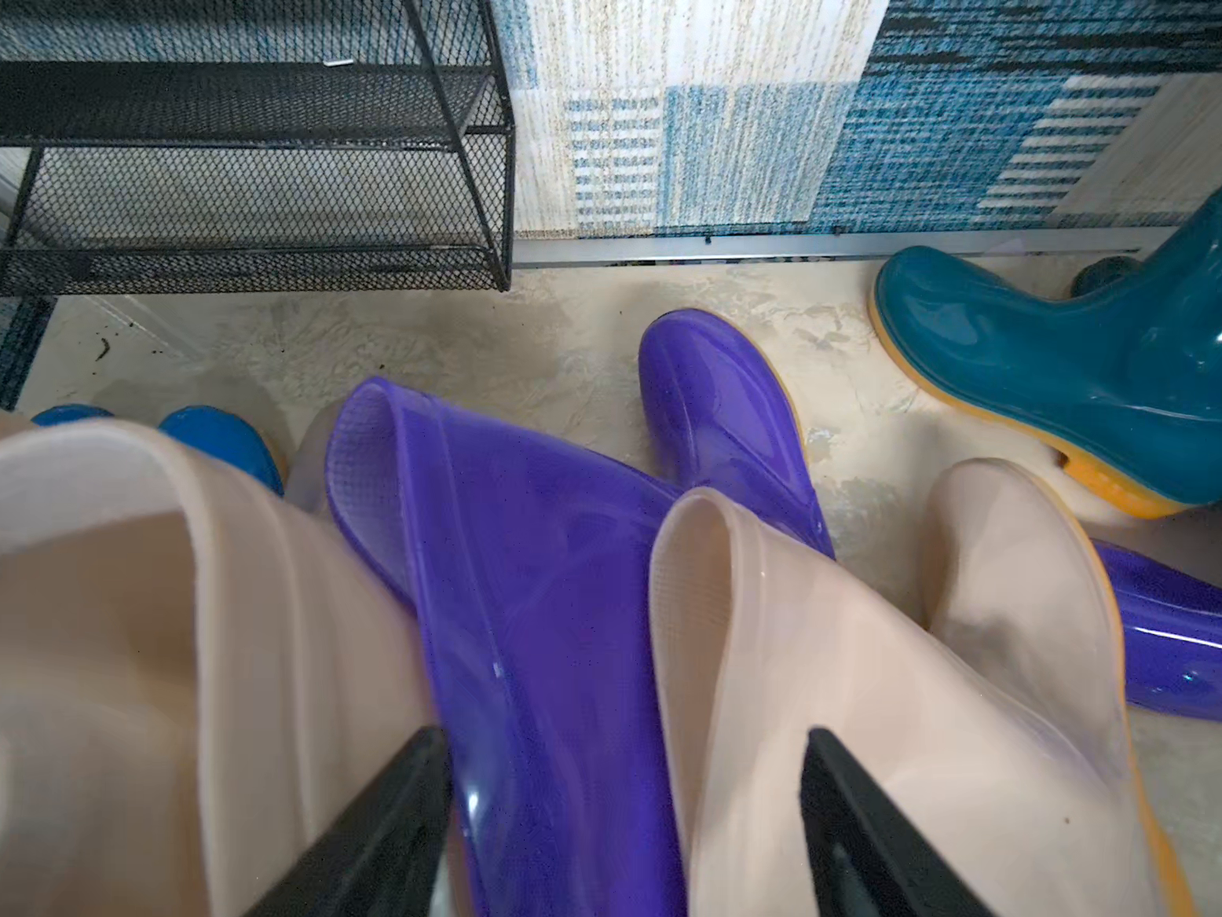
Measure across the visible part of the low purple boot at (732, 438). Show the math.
Real span ≈ 8.2 cm
Endpoints: (661, 459), (797, 421)
Span in the image = √((797 - 661)² + (459 - 421)²) = 141 px
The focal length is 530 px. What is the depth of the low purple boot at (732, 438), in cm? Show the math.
Depth = focal length × real span / span in the image = 530 × 8.2 / 141 = 30.8 cm
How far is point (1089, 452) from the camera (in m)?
0.34
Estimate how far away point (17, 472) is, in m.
0.08
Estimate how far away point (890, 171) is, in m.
0.41
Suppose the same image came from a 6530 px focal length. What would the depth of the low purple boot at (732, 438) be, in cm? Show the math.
Depth = focal length × real span / span in the image = 6530 × 8.2 / 141 = 379.8 cm
